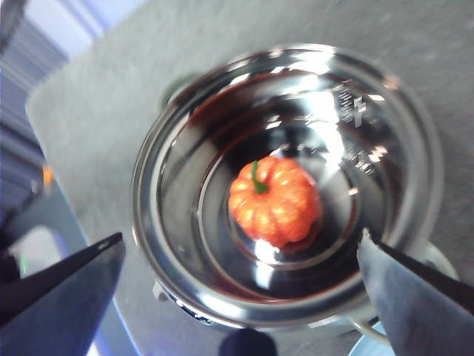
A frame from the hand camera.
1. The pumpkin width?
Around 8.1 cm
